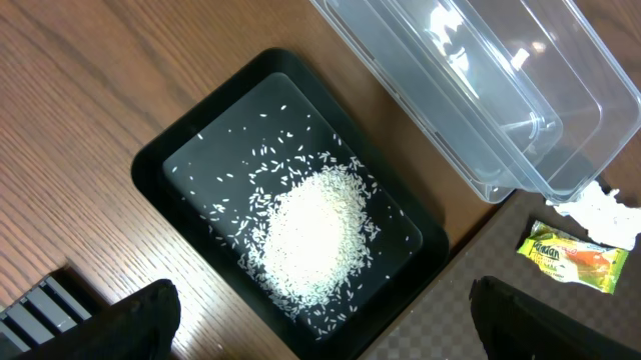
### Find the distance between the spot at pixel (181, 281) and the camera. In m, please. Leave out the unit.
0.322

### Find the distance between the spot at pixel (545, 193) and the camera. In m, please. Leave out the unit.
0.278

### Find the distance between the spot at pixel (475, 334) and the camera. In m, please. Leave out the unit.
0.367

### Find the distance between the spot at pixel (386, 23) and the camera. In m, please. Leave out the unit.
0.278

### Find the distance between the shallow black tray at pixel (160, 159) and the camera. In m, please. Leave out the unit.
0.318

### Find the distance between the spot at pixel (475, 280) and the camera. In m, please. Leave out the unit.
0.366

